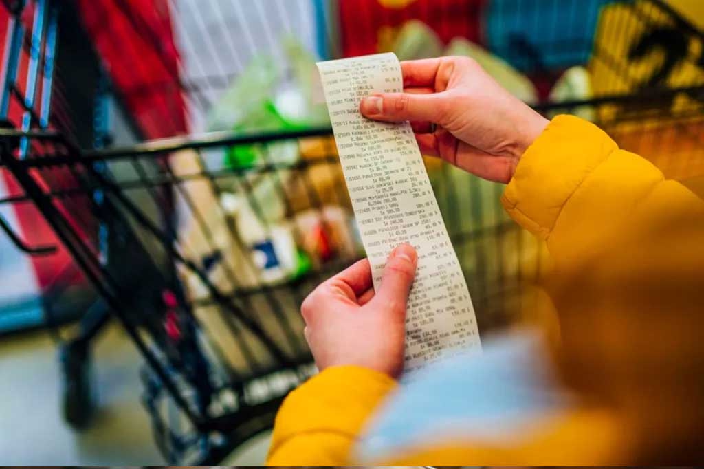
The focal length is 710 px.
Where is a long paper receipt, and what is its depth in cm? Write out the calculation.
Pixel: (399, 208)
Opposite edges: (346, 59), (449, 355)
Size in pixels = √((449 - 346)² + (355 - 59)²) = 313 px
Physical size ≈ 22.5 cm
Depth = focal length × physical size / size in pixels = 710 × 22.5 / 313 = 51.0 cm
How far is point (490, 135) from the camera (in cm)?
56.8
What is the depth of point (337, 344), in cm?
45.8
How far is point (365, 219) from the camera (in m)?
0.505
